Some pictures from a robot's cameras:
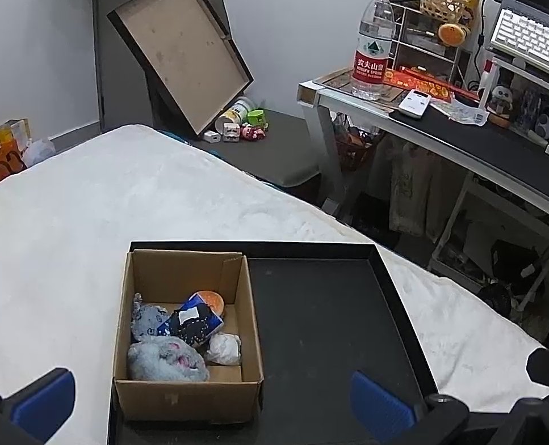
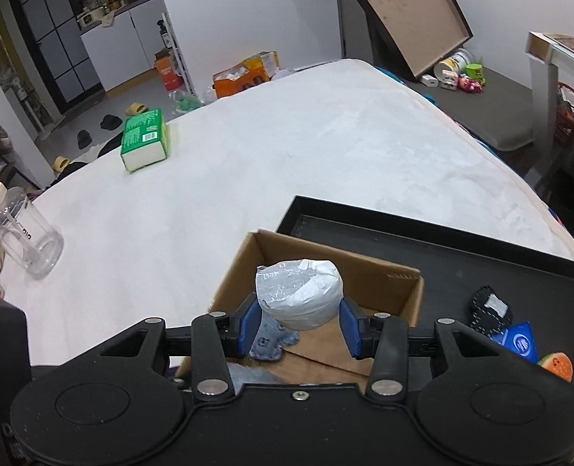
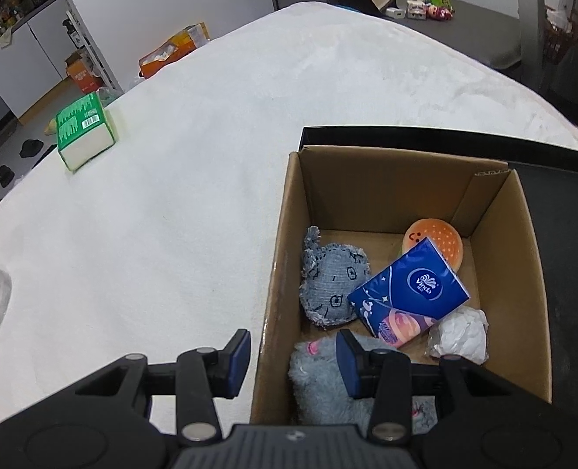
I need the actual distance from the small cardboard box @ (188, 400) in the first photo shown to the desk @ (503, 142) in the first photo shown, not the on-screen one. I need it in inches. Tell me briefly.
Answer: Somewhere around 28.4 in.
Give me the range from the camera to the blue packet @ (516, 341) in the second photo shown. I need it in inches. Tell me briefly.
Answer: Estimated at 8.7 in.
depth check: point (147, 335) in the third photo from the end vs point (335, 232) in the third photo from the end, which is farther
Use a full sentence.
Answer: Point (335, 232) in the third photo from the end is deeper.
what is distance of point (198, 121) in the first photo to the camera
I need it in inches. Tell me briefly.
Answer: 43.3 in.
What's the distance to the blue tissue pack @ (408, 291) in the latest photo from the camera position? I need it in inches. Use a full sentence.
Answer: The camera is 7.8 in from the blue tissue pack @ (408, 291) in the latest photo.
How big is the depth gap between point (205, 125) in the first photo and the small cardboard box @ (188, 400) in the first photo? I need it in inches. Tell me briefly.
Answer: 28.5 in farther.
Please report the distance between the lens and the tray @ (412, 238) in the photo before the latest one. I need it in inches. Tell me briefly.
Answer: Looks like 13.3 in.
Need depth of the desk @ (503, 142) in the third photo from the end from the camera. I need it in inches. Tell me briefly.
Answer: Estimated at 28.7 in.
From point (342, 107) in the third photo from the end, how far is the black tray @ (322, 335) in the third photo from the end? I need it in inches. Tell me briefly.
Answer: My estimate is 16.4 in.
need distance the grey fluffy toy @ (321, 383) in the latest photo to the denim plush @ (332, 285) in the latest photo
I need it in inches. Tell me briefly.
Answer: About 3.1 in, straight-line.
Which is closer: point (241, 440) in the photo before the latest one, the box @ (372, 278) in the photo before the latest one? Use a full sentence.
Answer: The nearer one is point (241, 440) in the photo before the latest one.
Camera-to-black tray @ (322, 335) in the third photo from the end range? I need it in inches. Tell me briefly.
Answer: 22.9 in from the camera.
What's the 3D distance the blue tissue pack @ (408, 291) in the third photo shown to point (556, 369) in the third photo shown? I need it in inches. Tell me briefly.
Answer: Close to 6.4 in.
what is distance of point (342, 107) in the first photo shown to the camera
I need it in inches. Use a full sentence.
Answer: The camera is 29.8 in from point (342, 107) in the first photo shown.
